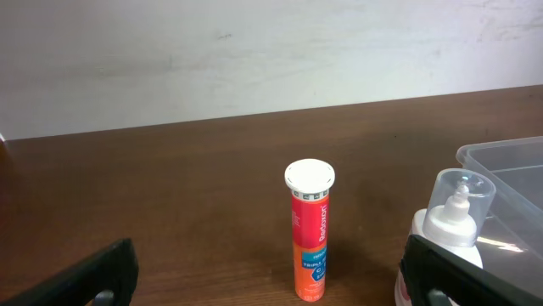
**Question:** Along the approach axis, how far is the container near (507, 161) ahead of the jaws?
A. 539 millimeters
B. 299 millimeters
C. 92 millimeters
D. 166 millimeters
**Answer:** D. 166 millimeters

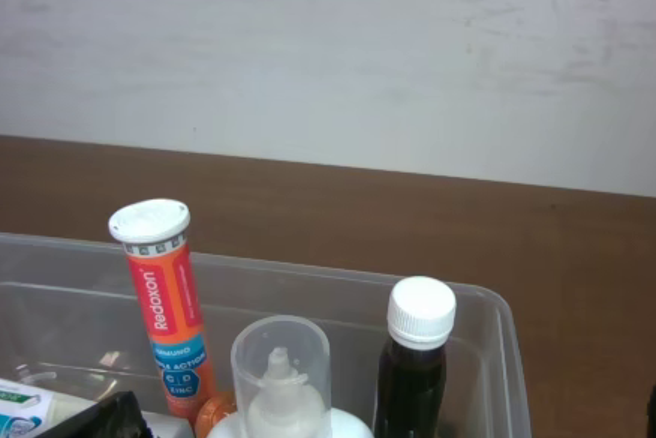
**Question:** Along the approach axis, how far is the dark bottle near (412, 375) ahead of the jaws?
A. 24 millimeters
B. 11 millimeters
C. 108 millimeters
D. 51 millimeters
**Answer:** C. 108 millimeters

